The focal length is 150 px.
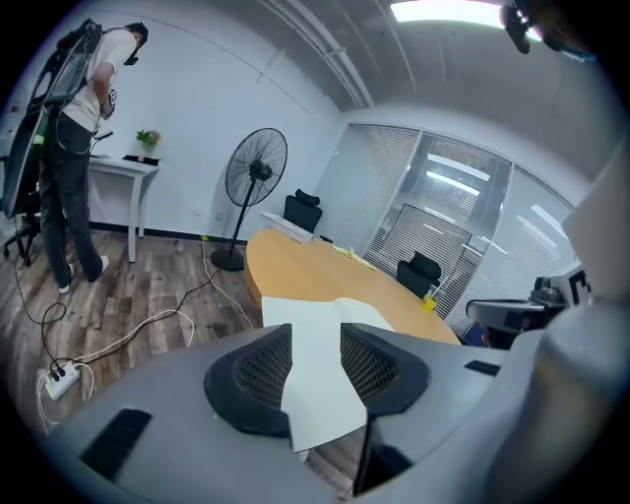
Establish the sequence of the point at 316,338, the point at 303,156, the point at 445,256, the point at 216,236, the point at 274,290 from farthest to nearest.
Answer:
1. the point at 303,156
2. the point at 216,236
3. the point at 445,256
4. the point at 274,290
5. the point at 316,338

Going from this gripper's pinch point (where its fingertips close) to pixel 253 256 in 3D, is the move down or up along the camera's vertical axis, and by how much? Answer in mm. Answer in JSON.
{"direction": "up", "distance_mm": 40}

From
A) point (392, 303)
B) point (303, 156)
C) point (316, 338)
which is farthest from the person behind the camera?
point (303, 156)

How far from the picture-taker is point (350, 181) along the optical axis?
1790 mm

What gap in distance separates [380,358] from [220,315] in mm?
1144

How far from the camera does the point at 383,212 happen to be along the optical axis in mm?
1519

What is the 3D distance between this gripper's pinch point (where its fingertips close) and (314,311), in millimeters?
159

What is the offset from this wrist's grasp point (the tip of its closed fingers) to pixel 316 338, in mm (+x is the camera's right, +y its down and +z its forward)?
(-6, 77, 93)

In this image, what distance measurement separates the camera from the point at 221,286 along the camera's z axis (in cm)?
113.4

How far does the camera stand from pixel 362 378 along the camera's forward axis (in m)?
0.072

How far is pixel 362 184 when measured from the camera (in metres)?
1.690

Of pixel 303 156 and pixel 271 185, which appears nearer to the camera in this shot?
pixel 271 185

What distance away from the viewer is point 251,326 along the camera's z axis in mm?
938

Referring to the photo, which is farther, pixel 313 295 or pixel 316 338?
pixel 313 295

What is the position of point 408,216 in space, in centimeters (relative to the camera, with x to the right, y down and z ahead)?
(96.8, -36.5, 138.5)

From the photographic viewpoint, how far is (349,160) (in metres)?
1.820

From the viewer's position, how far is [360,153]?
1723 mm

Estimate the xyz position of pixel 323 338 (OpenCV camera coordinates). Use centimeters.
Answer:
(1.2, 13.4, 20.8)

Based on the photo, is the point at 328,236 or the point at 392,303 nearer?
the point at 392,303

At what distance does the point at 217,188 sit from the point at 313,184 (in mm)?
1349

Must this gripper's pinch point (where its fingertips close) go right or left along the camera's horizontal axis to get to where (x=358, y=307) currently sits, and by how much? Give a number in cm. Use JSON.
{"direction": "right", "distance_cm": 8.9}

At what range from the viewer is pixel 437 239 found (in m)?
1.201

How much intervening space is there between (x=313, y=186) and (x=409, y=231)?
1.527 meters

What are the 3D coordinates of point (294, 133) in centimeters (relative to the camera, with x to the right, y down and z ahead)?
(-27.0, -154.9, 164.4)

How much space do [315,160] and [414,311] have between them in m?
2.239

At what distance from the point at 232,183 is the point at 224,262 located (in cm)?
80.2

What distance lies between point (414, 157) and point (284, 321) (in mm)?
1998
